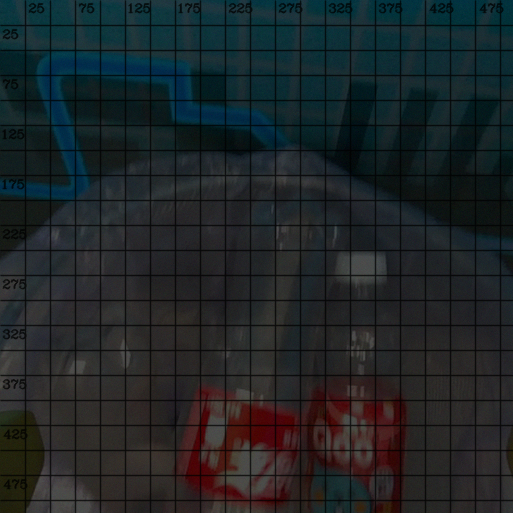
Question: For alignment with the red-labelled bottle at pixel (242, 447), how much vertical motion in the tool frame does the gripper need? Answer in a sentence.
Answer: The TCP, moving up or down in the tool frame to center on the red-labelled bottle at pixel (242, 447), needs to go 10.5 cm down.

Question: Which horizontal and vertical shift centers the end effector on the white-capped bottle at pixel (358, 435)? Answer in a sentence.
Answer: Lining the jaws up with the white-capped bottle at pixel (358, 435) requires a translation of 5.0 cm right and 13.4 cm down.

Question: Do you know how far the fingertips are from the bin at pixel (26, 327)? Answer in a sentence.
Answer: The bin at pixel (26, 327) sits 15.6 cm from the gripper's fingertips.

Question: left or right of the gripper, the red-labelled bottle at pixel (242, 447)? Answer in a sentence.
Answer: Relative to the end effector, the red-labelled bottle at pixel (242, 447) falls on the left.

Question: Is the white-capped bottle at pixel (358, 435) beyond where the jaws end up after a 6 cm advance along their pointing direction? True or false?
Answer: True.

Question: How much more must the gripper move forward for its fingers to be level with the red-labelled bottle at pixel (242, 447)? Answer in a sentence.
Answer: Only counting the approach direction, the red-labelled bottle at pixel (242, 447) is forward of the fingertip plane by 9.1 cm.

